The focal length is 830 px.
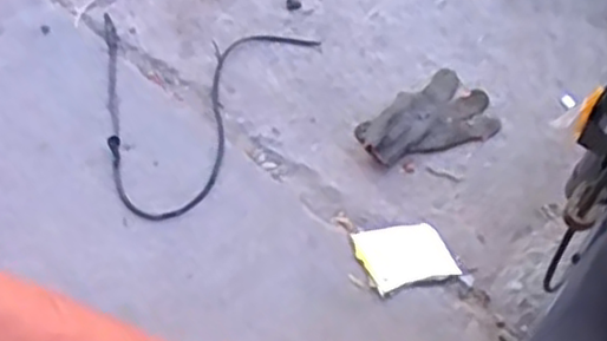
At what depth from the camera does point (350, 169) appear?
924 millimetres

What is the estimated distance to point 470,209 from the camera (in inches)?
36.32

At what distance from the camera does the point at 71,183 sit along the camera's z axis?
2.856 ft

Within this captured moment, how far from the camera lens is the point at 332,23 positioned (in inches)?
41.22

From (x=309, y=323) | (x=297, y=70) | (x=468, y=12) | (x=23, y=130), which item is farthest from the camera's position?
(x=468, y=12)

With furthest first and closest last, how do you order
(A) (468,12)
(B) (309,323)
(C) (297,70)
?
(A) (468,12)
(C) (297,70)
(B) (309,323)

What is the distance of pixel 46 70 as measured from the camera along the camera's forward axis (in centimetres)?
94.8

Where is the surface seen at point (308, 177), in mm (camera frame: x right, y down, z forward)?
(6, 8, 910)

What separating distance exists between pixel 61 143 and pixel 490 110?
0.50 m

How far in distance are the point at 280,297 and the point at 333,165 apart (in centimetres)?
17.7

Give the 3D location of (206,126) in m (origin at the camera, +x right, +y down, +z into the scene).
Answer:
(-0.109, -0.049, 0.930)

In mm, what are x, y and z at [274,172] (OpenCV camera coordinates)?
(-32, 3, 908)

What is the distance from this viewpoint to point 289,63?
999 millimetres

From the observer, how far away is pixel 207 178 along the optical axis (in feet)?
2.92

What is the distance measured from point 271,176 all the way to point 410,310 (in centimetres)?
21.0

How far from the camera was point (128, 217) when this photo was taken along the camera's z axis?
0.86 m

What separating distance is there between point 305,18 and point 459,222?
331 millimetres

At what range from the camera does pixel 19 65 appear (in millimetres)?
942

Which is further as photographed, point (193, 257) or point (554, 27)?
point (554, 27)

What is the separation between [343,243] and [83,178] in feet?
0.93

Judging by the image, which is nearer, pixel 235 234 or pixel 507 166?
pixel 235 234

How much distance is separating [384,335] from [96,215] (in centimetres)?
32.0
